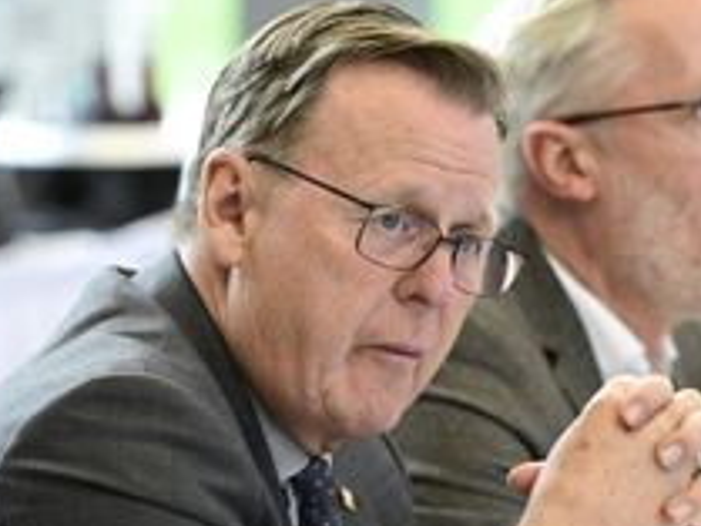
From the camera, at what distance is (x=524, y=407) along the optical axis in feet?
20.2

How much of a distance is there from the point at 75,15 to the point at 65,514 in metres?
12.0

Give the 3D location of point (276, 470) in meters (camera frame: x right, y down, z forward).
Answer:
(-0.06, 0.16, 5.35)

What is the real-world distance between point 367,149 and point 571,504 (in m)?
0.39

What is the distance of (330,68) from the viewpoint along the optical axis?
533cm

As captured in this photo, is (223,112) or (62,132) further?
(62,132)

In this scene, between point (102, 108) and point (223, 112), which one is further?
point (102, 108)

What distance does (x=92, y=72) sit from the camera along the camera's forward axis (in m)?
14.0

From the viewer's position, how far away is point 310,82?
532 centimetres

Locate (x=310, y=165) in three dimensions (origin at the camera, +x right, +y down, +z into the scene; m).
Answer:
(-0.03, -0.07, 5.28)

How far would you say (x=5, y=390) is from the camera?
16.9 ft

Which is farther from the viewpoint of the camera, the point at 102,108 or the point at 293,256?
the point at 102,108

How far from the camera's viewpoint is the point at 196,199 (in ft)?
17.7

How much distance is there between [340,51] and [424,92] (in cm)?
7

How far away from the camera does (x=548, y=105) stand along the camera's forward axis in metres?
6.56

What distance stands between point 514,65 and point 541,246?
19 cm

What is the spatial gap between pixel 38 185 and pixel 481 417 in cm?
725

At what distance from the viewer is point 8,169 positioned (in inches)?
530

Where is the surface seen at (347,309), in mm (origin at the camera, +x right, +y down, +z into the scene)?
(-2, 35, 5248)

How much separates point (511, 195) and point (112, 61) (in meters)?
7.37

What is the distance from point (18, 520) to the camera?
4.97 meters
